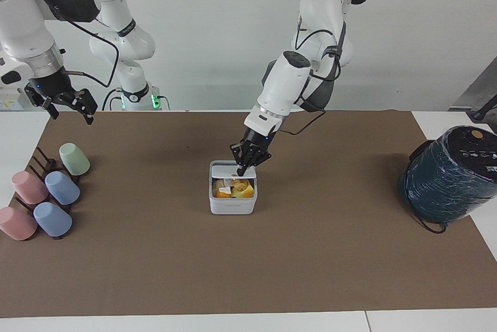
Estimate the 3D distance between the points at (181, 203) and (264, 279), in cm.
36.5
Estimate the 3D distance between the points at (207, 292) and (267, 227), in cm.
27.9
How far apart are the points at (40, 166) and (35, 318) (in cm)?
51.3
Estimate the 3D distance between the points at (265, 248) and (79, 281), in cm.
56.2
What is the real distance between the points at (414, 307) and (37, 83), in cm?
110.7
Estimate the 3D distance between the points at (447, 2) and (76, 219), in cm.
208.5
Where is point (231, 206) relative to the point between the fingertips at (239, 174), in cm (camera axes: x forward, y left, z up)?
5.6, 2.2, -10.2
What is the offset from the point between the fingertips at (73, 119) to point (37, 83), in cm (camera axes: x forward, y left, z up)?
-14.7, -0.5, 4.9
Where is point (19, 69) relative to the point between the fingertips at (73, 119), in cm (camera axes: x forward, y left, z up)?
-19.3, -0.4, 6.2
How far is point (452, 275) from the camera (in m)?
0.863
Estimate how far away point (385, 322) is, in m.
0.780
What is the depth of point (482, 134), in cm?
83.1
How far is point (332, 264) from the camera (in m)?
0.866
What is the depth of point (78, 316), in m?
0.771
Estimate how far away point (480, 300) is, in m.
0.822
